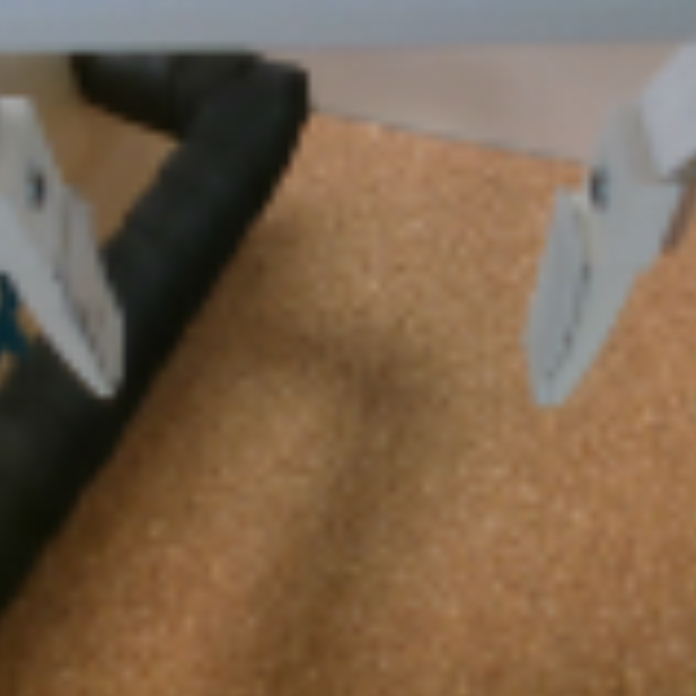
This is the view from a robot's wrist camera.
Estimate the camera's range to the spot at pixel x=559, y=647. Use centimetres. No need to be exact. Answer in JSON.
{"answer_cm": 33}
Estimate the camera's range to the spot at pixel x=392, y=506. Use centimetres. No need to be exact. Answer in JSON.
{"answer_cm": 37}
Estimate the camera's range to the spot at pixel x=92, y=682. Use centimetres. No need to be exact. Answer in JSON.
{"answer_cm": 33}
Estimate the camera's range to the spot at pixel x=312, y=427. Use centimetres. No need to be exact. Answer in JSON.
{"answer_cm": 39}
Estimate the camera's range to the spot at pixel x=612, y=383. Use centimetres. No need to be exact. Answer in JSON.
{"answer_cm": 39}
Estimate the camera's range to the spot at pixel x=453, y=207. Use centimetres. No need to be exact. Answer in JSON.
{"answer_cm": 46}
